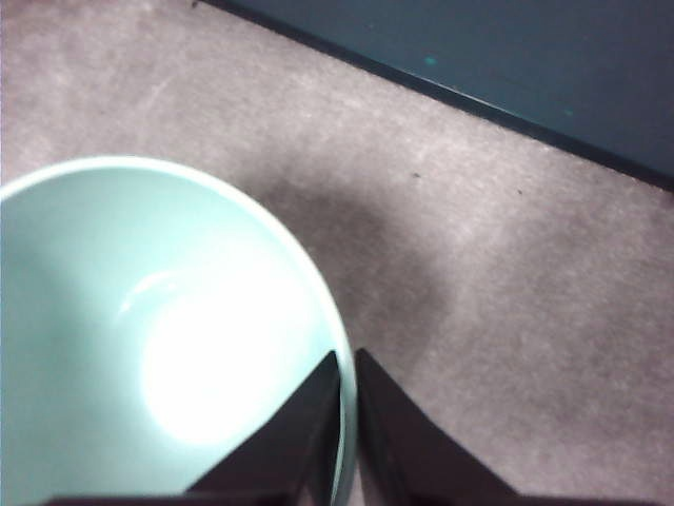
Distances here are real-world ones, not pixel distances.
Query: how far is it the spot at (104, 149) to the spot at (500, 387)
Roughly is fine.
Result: 17 centimetres.
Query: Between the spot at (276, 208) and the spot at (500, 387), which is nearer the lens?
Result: The spot at (500, 387).
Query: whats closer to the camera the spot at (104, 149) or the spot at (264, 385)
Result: The spot at (264, 385).
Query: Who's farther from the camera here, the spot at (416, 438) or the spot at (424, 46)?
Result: The spot at (424, 46).
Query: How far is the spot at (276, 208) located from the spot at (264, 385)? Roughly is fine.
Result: 6 centimetres.
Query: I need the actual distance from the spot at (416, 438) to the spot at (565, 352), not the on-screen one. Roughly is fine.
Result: 8 centimetres.
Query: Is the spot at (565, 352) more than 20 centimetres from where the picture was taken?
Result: No.
